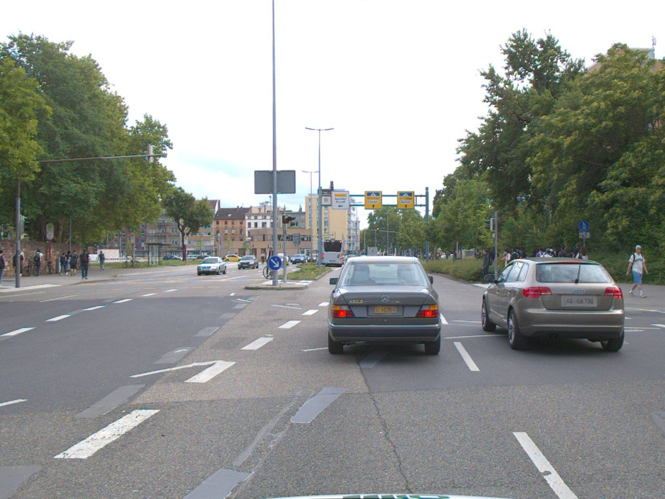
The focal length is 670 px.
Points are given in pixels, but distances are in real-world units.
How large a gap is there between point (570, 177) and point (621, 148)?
4699 millimetres

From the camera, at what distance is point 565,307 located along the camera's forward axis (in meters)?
9.70

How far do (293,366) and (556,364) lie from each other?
362cm

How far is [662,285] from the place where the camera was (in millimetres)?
27938

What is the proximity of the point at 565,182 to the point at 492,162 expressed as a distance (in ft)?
42.6

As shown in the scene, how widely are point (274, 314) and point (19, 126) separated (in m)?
19.6

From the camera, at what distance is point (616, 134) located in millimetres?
38225

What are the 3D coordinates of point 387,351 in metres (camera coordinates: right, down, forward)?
(0.86, 1.50, 10.40)

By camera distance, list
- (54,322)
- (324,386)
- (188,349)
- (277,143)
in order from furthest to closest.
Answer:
(277,143) → (54,322) → (188,349) → (324,386)

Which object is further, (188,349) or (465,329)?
(465,329)

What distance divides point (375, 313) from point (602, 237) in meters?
30.3

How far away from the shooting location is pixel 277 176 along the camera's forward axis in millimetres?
28715

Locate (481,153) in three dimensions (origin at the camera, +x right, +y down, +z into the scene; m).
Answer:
(11.88, -7.31, 53.19)

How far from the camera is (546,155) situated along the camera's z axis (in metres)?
38.8

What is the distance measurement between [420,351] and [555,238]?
117 feet

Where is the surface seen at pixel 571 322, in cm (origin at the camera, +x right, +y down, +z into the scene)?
(347, 100, 963)

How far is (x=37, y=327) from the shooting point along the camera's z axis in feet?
46.6

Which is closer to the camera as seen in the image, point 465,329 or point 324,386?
point 324,386

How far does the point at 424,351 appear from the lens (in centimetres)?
1034

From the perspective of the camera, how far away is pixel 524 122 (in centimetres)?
5355

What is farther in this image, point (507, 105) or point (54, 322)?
point (507, 105)

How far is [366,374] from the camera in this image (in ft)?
27.8

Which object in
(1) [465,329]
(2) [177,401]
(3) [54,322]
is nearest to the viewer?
(2) [177,401]
